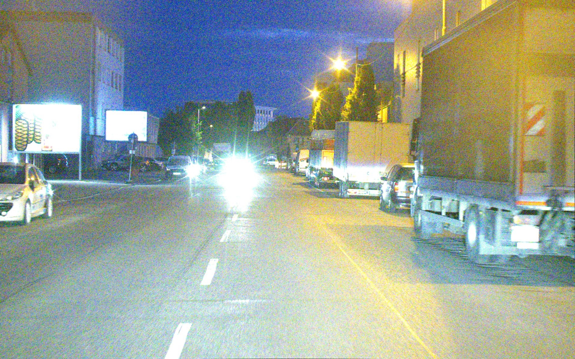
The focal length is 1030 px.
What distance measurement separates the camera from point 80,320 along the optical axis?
31.4ft

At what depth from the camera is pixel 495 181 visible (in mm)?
14944

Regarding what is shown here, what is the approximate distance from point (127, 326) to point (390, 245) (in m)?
10.5

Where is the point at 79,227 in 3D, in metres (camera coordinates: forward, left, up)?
(23.01, 4.63, -1.16)

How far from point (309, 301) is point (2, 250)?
7.94 meters

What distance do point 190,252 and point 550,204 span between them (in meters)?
5.90

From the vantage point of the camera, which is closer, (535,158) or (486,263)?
(535,158)

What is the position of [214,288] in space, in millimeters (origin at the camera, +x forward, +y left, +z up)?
(12052, 832, -1320)

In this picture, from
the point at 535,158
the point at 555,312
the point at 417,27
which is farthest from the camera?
the point at 417,27

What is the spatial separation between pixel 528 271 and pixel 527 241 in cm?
140

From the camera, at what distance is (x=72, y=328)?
9.03 meters

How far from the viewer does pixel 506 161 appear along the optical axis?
1358cm

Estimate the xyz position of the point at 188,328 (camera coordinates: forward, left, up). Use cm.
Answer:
(910, 86, -135)

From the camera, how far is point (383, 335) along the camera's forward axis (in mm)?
8892

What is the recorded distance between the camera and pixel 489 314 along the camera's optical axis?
10287mm

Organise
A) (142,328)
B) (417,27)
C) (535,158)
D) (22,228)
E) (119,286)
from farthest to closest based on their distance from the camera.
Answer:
(417,27) > (22,228) > (535,158) > (119,286) > (142,328)

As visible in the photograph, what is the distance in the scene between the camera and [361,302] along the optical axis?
11050 millimetres

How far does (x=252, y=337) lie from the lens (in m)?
8.81

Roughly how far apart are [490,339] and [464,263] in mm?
7134

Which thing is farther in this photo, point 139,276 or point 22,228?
point 22,228

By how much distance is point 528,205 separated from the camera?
1339 cm

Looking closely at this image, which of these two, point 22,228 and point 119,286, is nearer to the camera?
point 119,286

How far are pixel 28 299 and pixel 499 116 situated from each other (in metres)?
6.96
